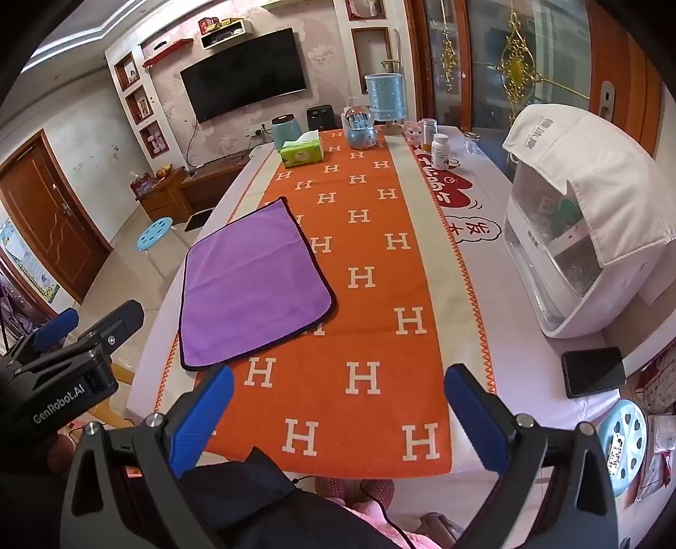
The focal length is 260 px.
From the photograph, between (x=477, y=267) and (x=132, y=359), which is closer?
(x=477, y=267)

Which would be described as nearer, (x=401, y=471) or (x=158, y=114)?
(x=401, y=471)

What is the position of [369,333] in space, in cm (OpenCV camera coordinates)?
(4.3, 6.3, 36.8)

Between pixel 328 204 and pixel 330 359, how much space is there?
386mm

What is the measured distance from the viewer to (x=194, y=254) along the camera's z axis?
562mm

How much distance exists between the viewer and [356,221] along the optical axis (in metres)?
0.533

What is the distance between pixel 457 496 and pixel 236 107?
304.1cm

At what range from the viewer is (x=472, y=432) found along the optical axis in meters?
0.081

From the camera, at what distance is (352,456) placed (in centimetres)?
26.4

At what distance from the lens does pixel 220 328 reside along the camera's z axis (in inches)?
16.09

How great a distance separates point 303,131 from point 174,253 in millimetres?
1631

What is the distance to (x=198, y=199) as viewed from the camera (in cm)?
223.0

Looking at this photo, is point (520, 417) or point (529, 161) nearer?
point (520, 417)

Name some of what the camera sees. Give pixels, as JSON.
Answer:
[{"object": "black phone", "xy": [594, 372]}, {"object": "white covered appliance", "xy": [579, 220]}]

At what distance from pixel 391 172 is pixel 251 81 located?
198.5 cm

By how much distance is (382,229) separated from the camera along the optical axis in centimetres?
50.5

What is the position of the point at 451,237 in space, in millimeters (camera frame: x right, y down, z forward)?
(219, -100, 461)

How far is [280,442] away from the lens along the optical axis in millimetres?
285
